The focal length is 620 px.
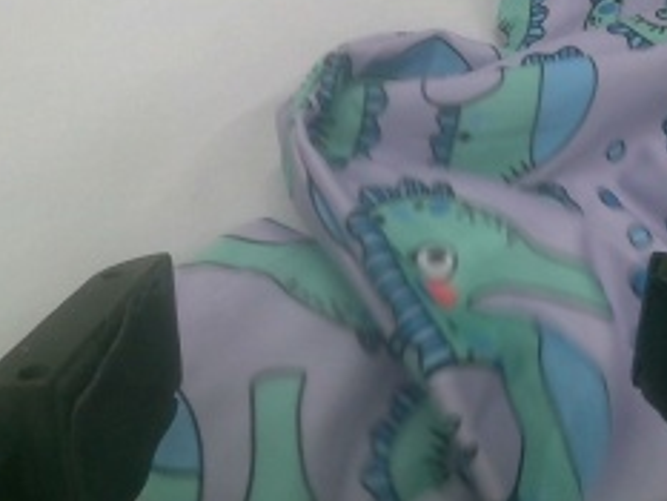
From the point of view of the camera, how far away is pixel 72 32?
19.9cm

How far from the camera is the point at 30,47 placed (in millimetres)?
194

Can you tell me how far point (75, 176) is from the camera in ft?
0.566

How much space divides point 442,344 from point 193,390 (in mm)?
52

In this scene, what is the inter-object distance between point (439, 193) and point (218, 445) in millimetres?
75

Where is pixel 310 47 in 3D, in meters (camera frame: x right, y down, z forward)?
(-0.007, -0.067, 0.204)

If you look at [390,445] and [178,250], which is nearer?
[390,445]

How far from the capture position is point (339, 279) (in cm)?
14.4

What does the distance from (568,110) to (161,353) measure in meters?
0.119

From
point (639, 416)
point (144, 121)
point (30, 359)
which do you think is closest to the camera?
point (30, 359)

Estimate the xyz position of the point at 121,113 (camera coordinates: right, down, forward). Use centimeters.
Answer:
(-6.3, -4.1, 18.5)

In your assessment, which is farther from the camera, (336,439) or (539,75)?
(539,75)

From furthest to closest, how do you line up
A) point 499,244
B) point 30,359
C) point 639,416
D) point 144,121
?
point 144,121 → point 499,244 → point 639,416 → point 30,359

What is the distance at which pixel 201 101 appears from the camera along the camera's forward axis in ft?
0.620

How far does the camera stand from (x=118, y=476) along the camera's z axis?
2.98 inches

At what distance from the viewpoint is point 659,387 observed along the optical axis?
8.7 centimetres

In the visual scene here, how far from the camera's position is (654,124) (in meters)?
0.166

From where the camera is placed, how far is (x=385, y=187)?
14.8 cm

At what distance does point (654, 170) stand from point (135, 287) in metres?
0.139

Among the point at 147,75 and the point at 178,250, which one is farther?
the point at 147,75

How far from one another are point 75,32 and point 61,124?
38 mm

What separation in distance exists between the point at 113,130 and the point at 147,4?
55 millimetres

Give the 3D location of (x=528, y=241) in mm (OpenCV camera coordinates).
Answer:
(44, -2, 139)
